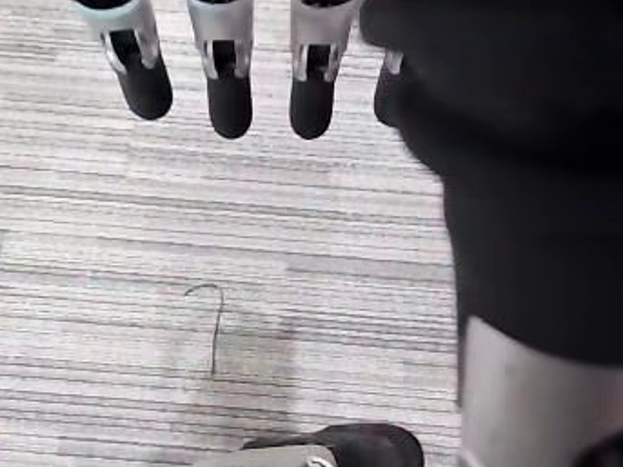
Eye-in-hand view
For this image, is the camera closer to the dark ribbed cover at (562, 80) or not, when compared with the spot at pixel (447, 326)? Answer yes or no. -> yes
